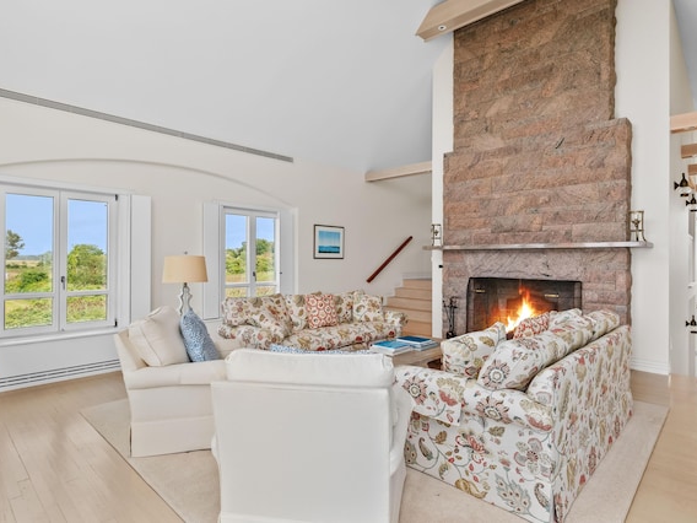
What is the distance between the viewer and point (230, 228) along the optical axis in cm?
590

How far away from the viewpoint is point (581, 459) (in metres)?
2.26

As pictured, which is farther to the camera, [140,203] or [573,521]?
[140,203]

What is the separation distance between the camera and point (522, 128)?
201 inches

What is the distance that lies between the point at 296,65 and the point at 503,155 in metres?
2.83

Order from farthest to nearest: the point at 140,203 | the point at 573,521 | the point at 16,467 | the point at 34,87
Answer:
1. the point at 140,203
2. the point at 34,87
3. the point at 16,467
4. the point at 573,521

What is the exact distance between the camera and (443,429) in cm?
230

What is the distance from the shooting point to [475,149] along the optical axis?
554 cm

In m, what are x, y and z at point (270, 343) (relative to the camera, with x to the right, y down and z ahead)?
(-0.78, 0.82, 4.20)

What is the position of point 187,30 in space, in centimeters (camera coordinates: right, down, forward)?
(-163, -235, 427)

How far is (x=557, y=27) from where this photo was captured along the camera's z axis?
4840 mm

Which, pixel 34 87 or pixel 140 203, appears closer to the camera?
pixel 34 87

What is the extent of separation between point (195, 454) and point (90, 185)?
330 cm

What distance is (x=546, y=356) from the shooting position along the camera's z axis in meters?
2.12

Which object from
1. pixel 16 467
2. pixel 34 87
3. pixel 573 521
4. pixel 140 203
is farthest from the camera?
pixel 140 203

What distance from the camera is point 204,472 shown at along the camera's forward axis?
99.2 inches

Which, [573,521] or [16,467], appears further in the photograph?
[16,467]

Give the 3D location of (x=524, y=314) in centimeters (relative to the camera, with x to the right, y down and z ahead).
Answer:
(221, 67, 513)

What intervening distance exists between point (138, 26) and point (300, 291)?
12.9 ft

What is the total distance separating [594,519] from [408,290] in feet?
19.3

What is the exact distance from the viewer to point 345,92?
5.82m

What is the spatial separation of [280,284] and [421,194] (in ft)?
12.1

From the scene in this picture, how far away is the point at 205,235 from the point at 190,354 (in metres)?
2.87
